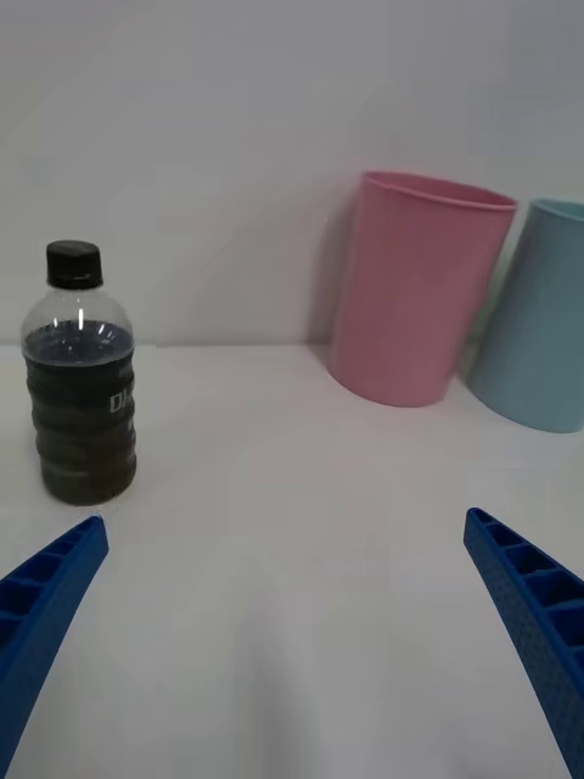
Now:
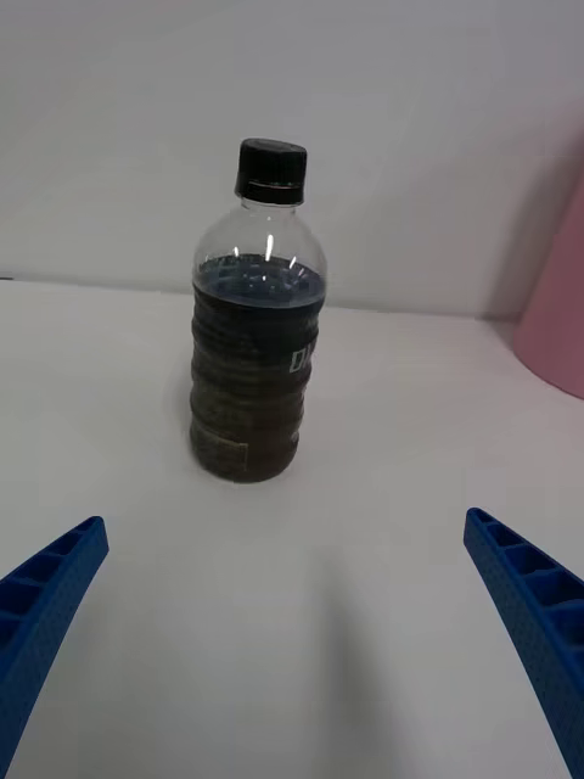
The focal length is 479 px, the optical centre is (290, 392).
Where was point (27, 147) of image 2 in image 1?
out of view
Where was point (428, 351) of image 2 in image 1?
[257, 375]
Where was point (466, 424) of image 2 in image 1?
[283, 432]
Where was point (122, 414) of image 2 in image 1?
out of view
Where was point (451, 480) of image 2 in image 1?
[266, 478]
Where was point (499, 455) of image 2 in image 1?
[306, 454]
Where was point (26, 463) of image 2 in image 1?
out of view
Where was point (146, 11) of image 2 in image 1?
out of view
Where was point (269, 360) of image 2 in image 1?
[92, 404]
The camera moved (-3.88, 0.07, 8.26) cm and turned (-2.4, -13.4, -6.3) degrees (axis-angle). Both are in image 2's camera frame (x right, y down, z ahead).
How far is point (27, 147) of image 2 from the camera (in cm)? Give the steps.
Same point in image 1: out of view, so can't triangulate
Estimated depth ~ 40.9 cm
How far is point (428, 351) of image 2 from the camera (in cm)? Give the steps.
Same point in image 1: (257, 375)
Lens distortion: small
Without the rotation = (257, 375) rotated by (2.4, 13.4, 6.3) degrees = (373, 357)
Shift in x = 373 - 428 = -55 px
Pixels from centre = 373 - 290 = 83 px
Depth = (focal length * move right - pixels from centre * move ahead) / shift = (479 * (-3.88) - 83 * 8.26) / (-55) = (-1858.52 - 685.58) / (-55) = -2544.1 / (-55) = 46.3 cm
